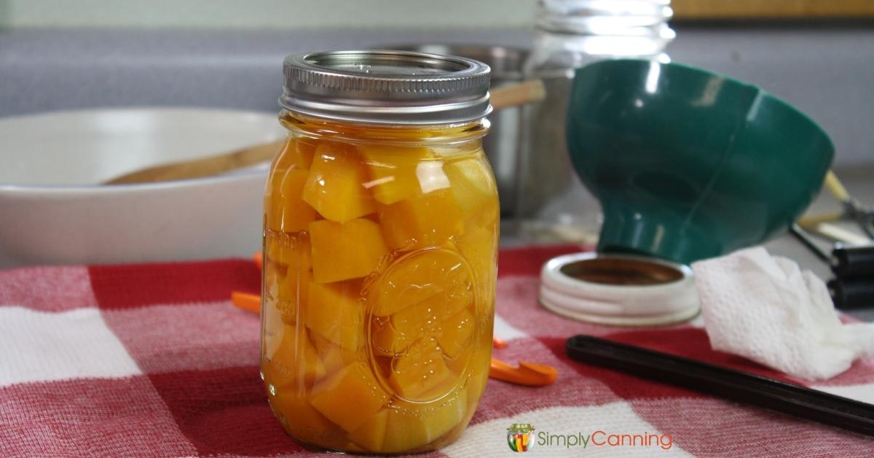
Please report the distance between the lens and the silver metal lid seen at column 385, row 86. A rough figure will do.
493 mm
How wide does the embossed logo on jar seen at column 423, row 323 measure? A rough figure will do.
39 mm
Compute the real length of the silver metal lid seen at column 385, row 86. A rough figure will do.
70 mm
